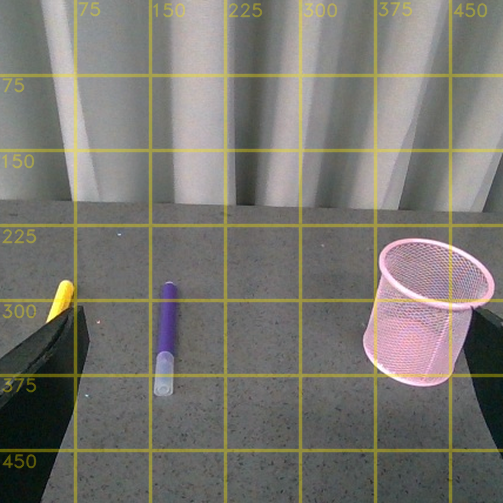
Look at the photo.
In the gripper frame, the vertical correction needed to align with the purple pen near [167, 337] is 0.230 meters down.
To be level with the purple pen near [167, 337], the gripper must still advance 0.242 meters.
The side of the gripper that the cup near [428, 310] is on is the right.
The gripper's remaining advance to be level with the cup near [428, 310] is 0.198 meters.
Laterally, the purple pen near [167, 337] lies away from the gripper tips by 0.064 meters to the left.
